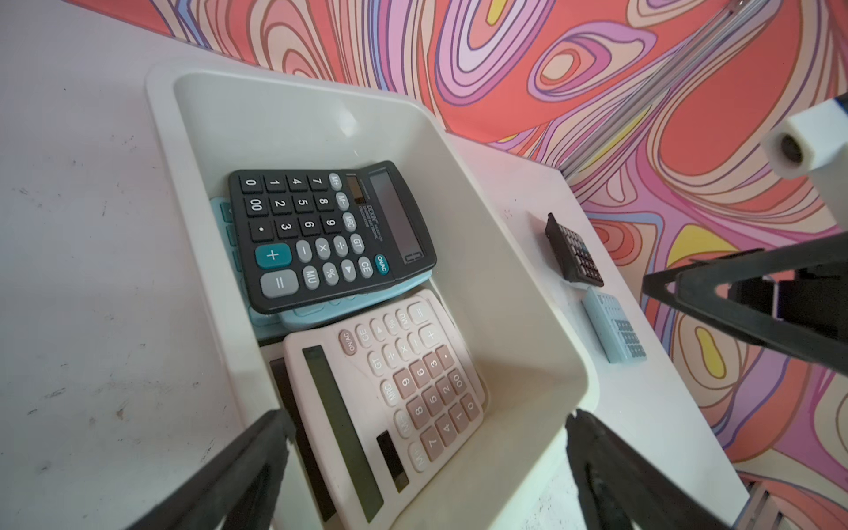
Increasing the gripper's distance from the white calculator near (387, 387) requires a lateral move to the right.
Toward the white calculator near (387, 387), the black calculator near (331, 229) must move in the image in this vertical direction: down.
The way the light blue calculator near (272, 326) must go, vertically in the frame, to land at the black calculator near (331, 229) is up.
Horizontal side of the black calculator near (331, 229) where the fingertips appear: right
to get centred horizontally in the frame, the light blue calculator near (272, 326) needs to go right.
